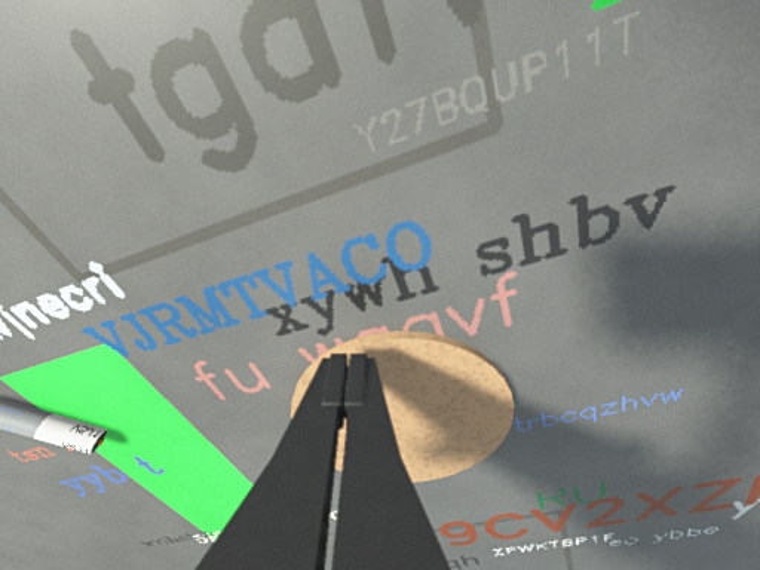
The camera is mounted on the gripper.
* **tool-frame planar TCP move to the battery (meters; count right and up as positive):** (-0.13, -0.05)
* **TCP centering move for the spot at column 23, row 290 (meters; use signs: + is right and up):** (-0.11, +0.02)
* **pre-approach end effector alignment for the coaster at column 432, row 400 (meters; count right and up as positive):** (+0.03, -0.03)
